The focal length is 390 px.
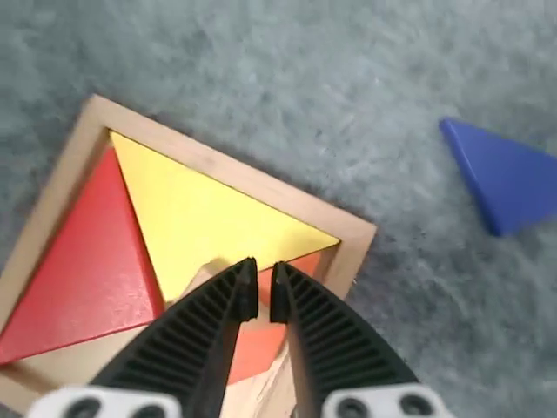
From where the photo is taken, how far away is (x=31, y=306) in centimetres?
15.2

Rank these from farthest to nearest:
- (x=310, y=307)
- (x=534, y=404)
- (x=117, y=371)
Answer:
(x=534, y=404) > (x=310, y=307) > (x=117, y=371)

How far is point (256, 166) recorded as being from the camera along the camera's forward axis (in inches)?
6.27

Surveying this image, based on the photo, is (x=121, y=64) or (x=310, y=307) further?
(x=121, y=64)

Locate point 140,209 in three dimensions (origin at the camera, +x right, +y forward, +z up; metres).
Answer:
(-0.057, 0.152, 0.000)

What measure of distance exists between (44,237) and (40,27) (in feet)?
0.296

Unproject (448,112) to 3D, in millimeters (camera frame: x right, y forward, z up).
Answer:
(65, 157, 39)

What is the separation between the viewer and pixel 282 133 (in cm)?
16.0

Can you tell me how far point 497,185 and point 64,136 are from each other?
0.566 feet

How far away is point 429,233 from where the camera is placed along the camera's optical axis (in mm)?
155

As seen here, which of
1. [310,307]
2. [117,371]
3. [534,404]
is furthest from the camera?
[534,404]

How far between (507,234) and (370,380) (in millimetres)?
103

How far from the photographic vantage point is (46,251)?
0.154 m

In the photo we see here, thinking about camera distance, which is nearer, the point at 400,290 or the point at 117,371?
the point at 117,371

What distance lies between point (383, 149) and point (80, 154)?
0.120 metres

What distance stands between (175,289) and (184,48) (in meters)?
0.098

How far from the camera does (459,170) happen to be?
6.14 inches

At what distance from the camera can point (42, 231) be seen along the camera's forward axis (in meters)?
0.154

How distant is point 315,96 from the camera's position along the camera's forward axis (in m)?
0.160

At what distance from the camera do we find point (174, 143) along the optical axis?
15.2 centimetres

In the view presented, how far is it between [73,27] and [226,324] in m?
0.146

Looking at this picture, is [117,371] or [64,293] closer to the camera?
[117,371]

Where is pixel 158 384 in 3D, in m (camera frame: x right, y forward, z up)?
(-0.026, 0.079, -0.035)
